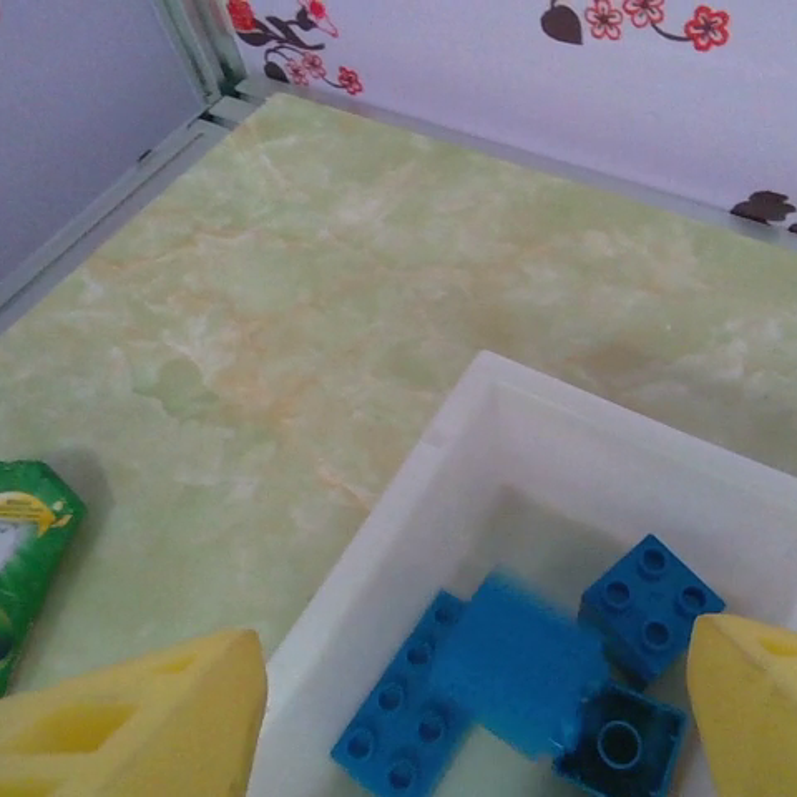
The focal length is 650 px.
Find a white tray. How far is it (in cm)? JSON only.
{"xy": [533, 477], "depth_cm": 25.0}
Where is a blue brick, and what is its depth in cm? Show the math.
Position in the image: (397, 748)
Edges: (384, 675), (467, 731)
Apparent span = √((467 - 384)² + (731 - 675)²) = 100 px
True span ≈ 3.2 cm
Depth = focal length × true span / apparent span = 650 × 3.2 / 100 = 20.8 cm
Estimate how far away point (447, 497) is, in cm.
20.8
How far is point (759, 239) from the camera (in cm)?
34.6
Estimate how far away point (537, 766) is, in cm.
21.4
